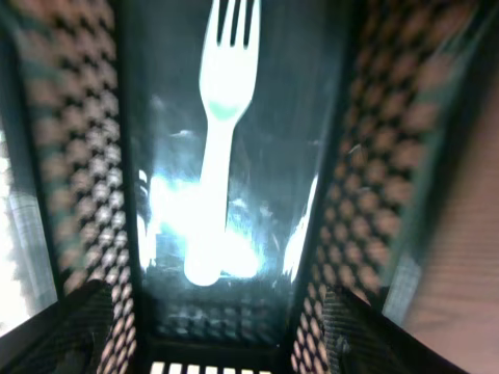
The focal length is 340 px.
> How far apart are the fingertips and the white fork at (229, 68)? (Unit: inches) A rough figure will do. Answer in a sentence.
The gap between the jaw tips and the white fork at (229, 68) is about 4 inches.
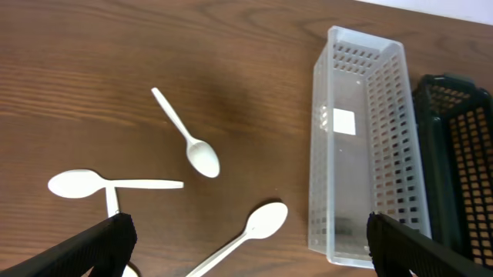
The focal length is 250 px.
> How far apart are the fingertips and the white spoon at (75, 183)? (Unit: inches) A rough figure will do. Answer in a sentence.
The gap between the jaw tips and the white spoon at (75, 183) is about 13 inches.
